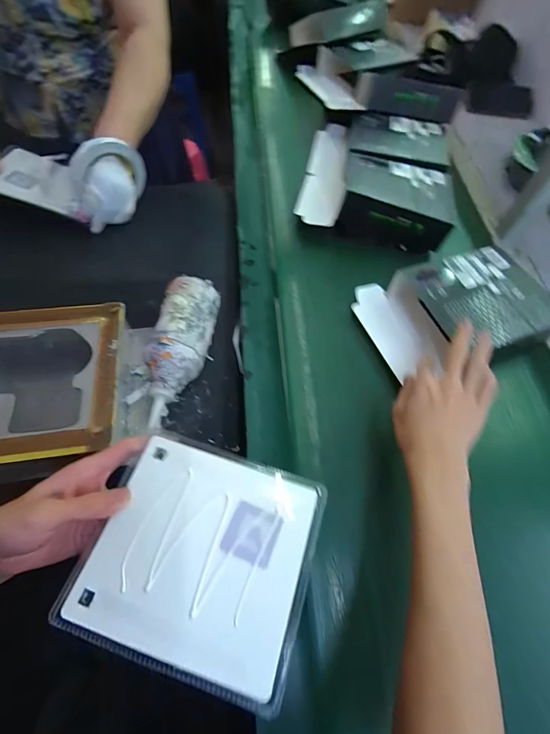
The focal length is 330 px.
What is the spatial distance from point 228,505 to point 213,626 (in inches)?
3.27

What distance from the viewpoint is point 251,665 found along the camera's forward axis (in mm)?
213

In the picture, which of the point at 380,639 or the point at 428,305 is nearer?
the point at 380,639

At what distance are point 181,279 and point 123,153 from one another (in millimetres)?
242

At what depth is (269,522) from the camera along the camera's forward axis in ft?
0.884

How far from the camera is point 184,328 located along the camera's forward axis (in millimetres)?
424

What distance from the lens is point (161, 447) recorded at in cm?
29.8

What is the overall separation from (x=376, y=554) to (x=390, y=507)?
0.193 feet

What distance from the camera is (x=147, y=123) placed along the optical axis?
2.014ft

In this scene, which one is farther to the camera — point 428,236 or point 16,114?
point 16,114

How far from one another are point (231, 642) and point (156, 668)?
5.1 centimetres

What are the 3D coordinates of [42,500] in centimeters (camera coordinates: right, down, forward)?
(-18.0, 10.5, 25.4)

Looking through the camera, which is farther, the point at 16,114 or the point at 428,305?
the point at 16,114

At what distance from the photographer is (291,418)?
411 mm

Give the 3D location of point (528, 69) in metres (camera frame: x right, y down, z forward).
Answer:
(1.009, -1.169, 1.401)

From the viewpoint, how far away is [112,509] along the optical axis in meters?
0.262

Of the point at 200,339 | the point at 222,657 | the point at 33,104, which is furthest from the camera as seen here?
the point at 33,104

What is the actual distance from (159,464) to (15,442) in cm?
17.3

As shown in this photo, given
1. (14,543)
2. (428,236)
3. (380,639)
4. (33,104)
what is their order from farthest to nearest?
(33,104) > (428,236) > (380,639) > (14,543)

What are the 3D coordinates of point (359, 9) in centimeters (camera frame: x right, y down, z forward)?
(20.3, -85.1, 85.8)

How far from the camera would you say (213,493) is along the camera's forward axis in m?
0.278

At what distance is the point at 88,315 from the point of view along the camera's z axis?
43.2cm

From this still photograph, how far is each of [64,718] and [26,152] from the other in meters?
0.781
